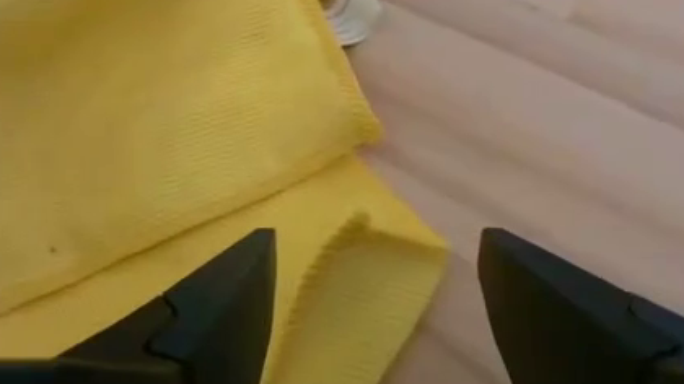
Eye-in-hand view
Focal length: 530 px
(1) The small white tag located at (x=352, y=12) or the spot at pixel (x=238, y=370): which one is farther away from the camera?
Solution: small white tag located at (x=352, y=12)
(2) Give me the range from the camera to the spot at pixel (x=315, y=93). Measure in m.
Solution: 0.176
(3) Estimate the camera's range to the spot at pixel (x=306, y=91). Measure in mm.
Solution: 176
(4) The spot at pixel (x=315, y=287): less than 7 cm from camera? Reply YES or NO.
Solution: NO
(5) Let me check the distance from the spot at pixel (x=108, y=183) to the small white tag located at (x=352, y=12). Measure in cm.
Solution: 10.9
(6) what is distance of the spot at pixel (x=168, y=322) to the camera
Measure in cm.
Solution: 6.7
